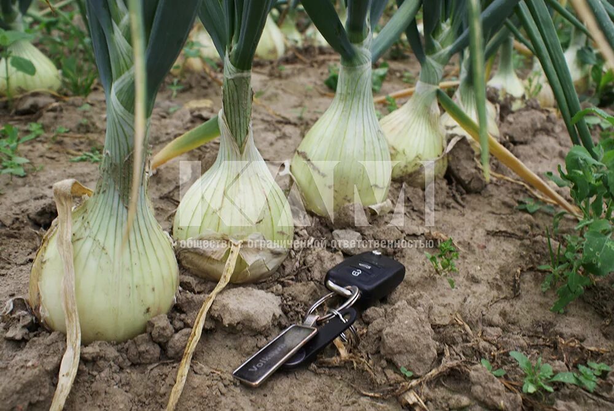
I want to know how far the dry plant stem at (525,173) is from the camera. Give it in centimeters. roughly 80.5 cm
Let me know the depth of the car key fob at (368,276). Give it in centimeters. roughly 67.1 cm
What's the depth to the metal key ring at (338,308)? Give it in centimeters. roughly 64.0 cm
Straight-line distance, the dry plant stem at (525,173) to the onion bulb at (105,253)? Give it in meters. roughly 0.400 m
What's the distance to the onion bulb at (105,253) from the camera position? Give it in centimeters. roughly 58.2 cm
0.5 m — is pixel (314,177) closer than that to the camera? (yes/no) no
